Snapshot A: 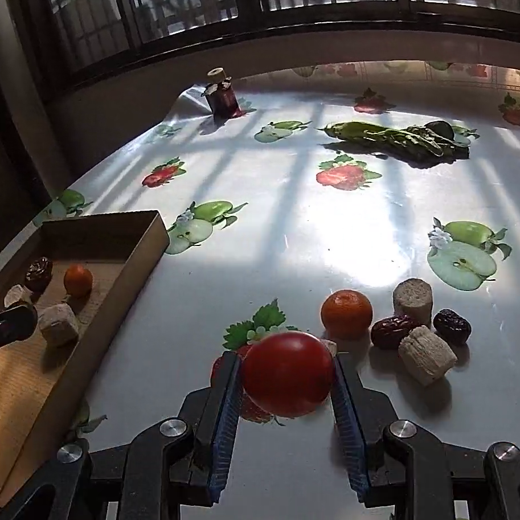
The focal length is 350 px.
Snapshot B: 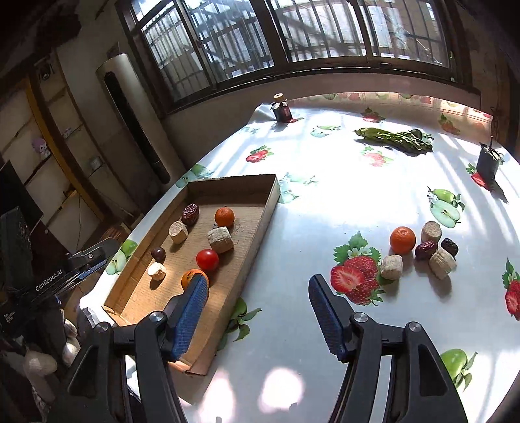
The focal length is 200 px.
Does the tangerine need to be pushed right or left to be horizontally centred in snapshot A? Left
